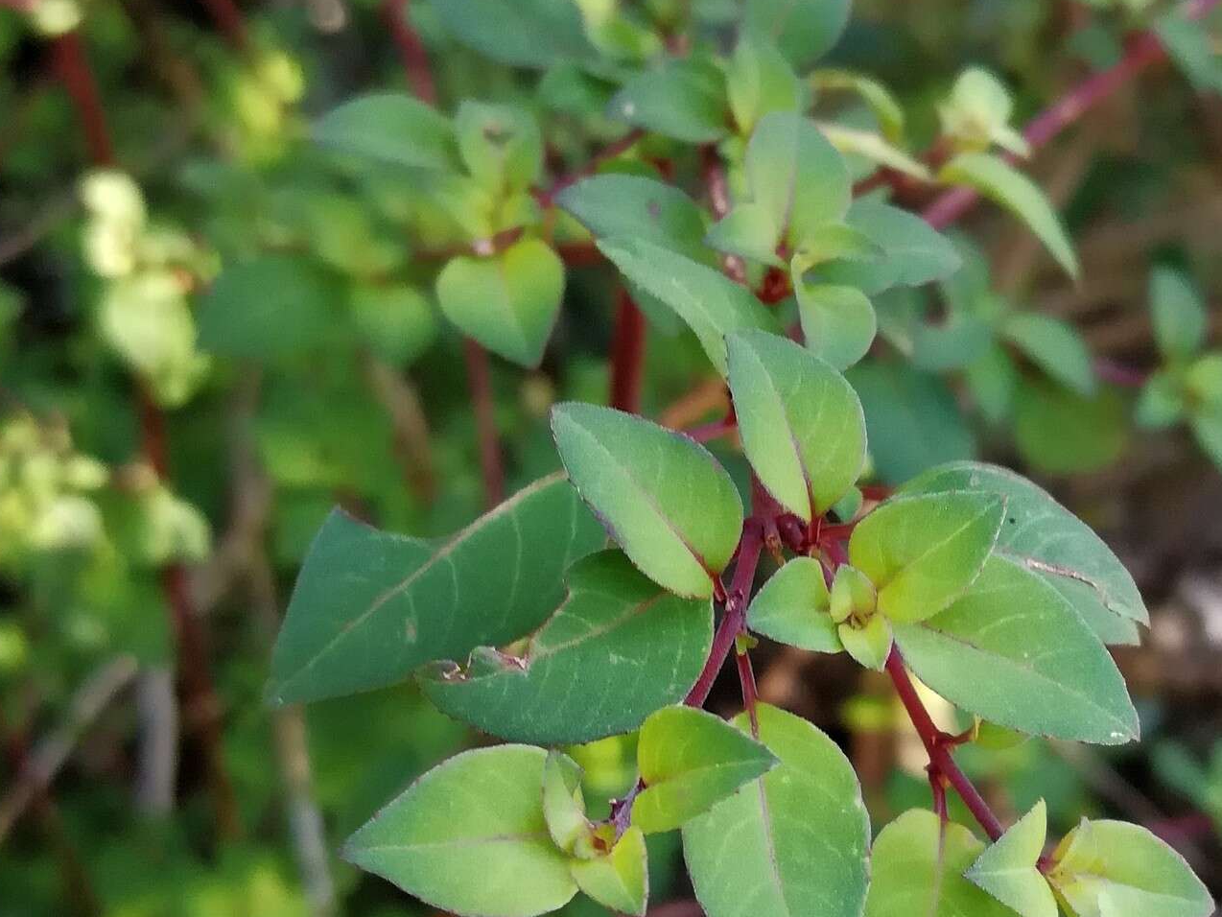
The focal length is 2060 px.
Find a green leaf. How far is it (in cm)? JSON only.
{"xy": [787, 872], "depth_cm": 18.5}
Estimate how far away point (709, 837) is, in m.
0.186
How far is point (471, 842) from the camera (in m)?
0.188
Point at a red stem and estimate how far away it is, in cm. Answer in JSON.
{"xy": [411, 69], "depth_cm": 30.8}
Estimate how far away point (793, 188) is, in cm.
21.7
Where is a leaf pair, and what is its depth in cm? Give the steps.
Pixel: (549, 821)
Edges: (361, 868), (773, 763)
Size in the image = √((773 - 361)² + (868 - 763)²) = 425 px
Actual size ≈ 3.9 cm
Depth = focal length × actual size / size in the image = 2060 × 3.9 / 425 = 18.9 cm
